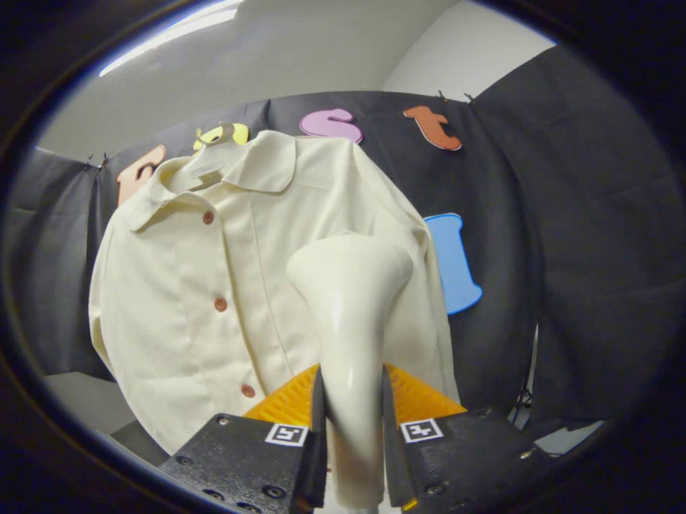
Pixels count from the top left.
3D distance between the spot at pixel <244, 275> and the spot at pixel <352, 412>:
15 cm
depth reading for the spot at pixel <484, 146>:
65 cm
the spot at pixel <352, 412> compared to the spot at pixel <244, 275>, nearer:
The spot at pixel <352, 412>
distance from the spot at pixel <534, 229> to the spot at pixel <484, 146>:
38 cm
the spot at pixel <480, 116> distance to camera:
71 cm
